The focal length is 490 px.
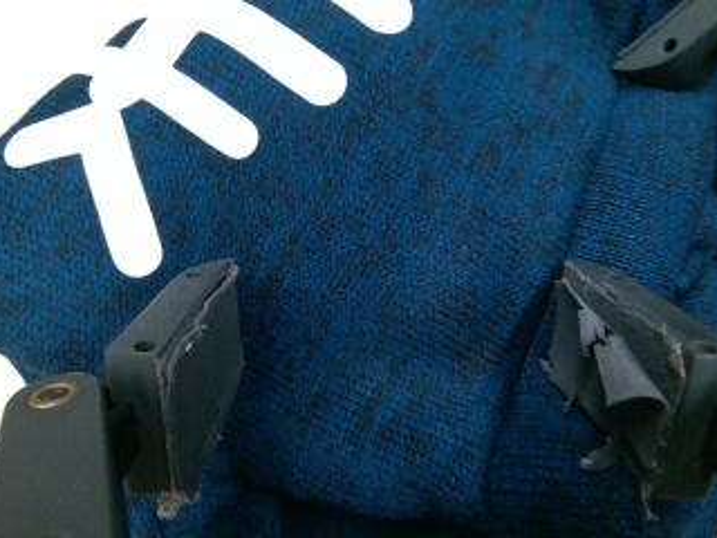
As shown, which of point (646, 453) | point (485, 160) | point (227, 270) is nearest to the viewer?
point (646, 453)

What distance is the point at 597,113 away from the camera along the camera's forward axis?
0.475 feet

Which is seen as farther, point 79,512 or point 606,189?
point 606,189

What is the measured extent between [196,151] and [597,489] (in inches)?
5.01

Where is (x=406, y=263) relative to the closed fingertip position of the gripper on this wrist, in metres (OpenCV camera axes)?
(0.004, -0.009, 0.013)

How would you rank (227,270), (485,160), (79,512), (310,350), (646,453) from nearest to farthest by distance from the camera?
1. (79,512)
2. (646,453)
3. (227,270)
4. (310,350)
5. (485,160)

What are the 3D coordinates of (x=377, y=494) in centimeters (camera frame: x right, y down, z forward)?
(0.4, 5.2, 11.1)

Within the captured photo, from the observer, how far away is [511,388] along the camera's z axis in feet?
0.33

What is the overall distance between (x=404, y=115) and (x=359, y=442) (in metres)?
0.09

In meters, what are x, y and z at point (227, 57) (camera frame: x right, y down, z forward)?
(-0.041, -0.065, 0.149)

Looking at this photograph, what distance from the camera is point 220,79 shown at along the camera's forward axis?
0.15m

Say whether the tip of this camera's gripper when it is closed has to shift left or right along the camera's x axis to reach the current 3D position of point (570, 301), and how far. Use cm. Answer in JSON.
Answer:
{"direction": "right", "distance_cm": 3.3}

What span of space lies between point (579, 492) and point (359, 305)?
0.06 metres

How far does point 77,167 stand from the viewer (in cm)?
13.5

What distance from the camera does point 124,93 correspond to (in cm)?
14.5

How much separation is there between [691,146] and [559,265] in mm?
63

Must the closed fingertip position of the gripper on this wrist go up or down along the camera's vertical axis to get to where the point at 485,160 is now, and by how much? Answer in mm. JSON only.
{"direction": "up", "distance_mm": 39}

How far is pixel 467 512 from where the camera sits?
0.358 ft

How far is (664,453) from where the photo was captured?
0.226 feet

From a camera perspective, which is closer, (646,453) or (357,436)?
(646,453)

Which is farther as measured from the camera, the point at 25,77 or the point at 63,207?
the point at 25,77

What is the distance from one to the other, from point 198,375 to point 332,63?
108 millimetres

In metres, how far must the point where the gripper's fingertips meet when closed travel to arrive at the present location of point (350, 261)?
0.02

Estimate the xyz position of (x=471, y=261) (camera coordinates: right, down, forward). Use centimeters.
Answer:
(2.9, -0.2, 12.4)

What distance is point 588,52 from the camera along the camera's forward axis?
0.15 m

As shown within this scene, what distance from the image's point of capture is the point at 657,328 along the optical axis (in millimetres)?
72

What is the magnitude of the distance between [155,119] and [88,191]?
0.03 m
